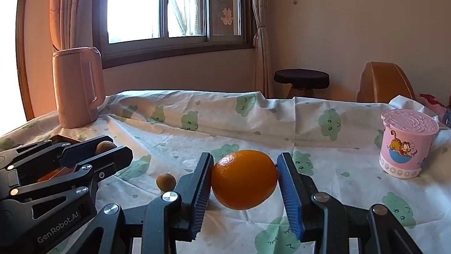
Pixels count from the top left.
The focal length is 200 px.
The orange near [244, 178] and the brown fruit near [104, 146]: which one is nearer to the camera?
the orange
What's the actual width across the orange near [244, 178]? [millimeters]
37 millimeters
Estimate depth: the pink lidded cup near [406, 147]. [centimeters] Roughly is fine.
21 centimeters
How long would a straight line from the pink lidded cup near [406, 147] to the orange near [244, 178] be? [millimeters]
254 millimeters
